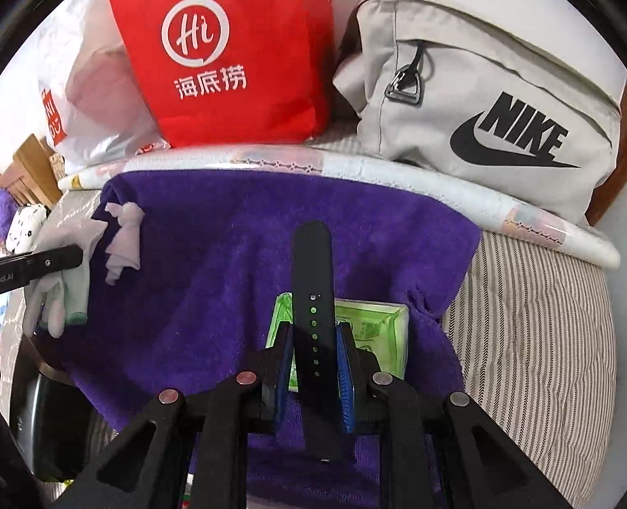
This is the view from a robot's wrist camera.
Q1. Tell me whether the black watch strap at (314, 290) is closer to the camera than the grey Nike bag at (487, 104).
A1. Yes

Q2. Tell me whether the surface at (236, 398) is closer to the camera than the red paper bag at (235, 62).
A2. Yes

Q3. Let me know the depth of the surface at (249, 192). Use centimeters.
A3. 20.0 cm

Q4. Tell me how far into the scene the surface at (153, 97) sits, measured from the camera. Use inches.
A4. 9.1 in

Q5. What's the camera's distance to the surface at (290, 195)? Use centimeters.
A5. 19.1 cm

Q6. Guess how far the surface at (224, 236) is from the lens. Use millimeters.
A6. 200 mm

